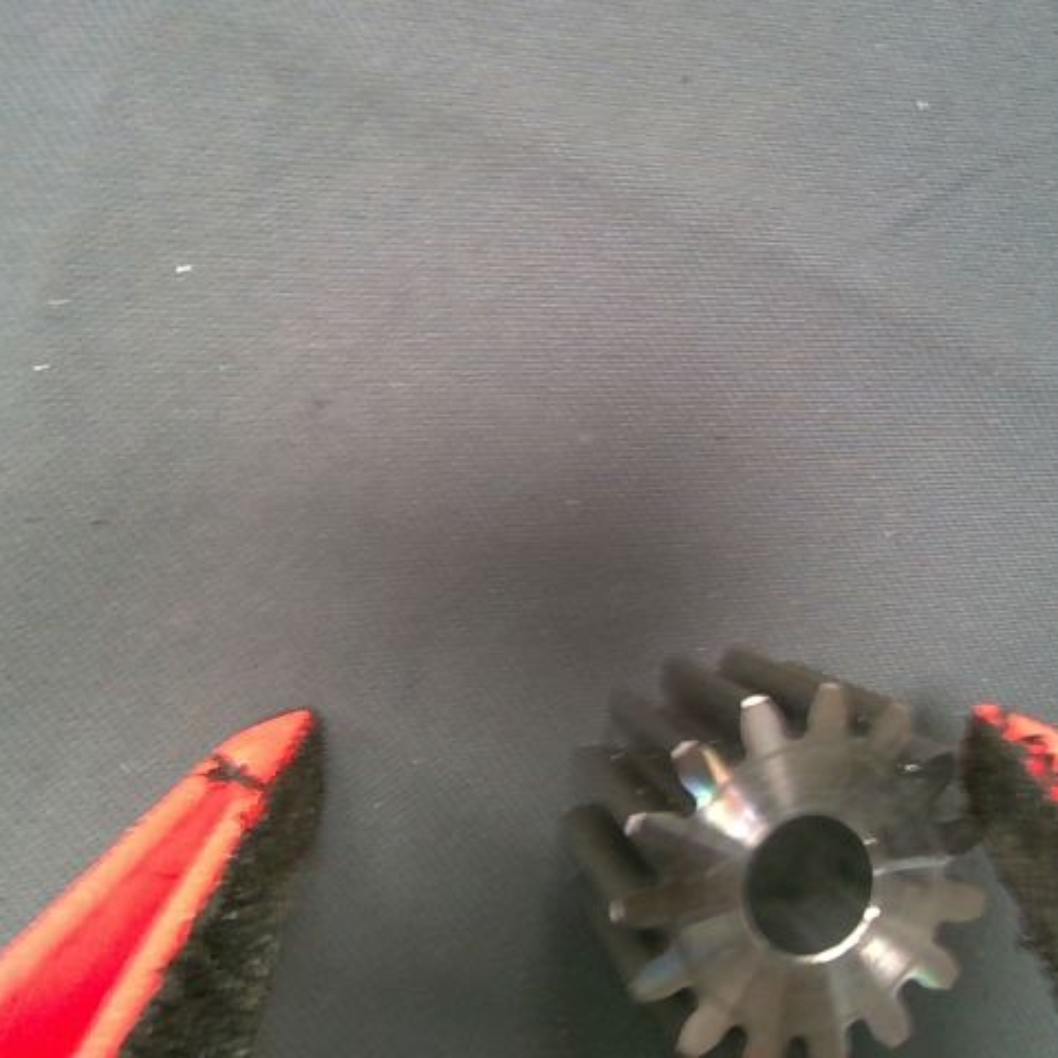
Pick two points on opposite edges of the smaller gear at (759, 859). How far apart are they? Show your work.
Real size: about 3.9 cm
Endpoints: (597, 894), (957, 817)
Apparent size = sqrt((957 - 597)^2 + (894 - 817)^2) = 368 px
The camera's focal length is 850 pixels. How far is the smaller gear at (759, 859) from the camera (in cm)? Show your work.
Distance = focal length * real size / apparent size = 850 * 3.9 / 368 = 9.0 cm
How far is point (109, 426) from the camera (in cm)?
9.6
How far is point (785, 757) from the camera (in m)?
0.084
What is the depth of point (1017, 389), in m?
0.121
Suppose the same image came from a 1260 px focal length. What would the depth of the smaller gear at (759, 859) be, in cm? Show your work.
Distance = focal length * real size / apparent size = 1260 * 3.9 / 368 = 13.4 cm
